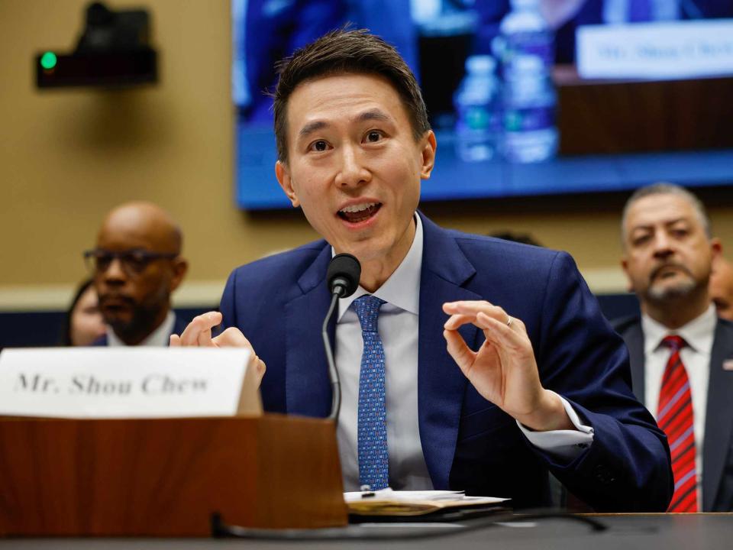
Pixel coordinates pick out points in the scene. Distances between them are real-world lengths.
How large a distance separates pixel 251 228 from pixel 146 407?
621 centimetres

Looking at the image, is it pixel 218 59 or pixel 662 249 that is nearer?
pixel 662 249

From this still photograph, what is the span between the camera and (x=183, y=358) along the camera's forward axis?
200 centimetres

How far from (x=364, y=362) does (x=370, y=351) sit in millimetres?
27

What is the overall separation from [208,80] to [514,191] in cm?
155

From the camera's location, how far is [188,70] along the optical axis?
836cm

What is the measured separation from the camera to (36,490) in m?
1.98

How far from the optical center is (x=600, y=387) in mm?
3209

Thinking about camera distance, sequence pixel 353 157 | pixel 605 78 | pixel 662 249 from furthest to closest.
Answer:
1. pixel 605 78
2. pixel 662 249
3. pixel 353 157

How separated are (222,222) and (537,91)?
5.03ft

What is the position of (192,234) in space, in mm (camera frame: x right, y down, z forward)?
(-748, -173, 8266)

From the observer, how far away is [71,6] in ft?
28.3

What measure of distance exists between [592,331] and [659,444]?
279 millimetres

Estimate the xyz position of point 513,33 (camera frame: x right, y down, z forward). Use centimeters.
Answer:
(58, -95, 759)

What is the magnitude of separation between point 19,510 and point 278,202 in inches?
234

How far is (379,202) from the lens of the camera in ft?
11.1

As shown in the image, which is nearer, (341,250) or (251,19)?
(341,250)

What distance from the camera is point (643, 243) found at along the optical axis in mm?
6359

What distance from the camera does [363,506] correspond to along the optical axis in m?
2.29

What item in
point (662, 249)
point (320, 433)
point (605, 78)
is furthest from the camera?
point (605, 78)

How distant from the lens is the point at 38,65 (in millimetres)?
7988

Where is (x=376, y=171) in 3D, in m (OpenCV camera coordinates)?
(0.02, -0.18, 3.35)
